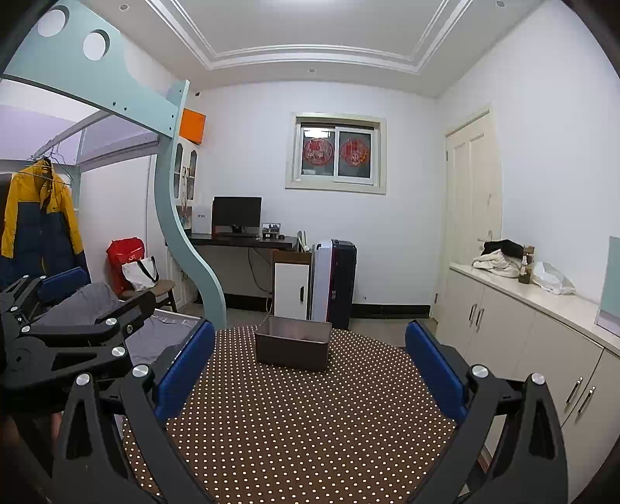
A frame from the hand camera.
What's the depth to the dotted cloth at (302, 427)? [meters]
Answer: 0.28 m
What's the depth to the spot at pixel (191, 226)? [meters]
Answer: 2.34 m
What's the depth to the spot at pixel (357, 152)? [meters]
Answer: 2.35 m
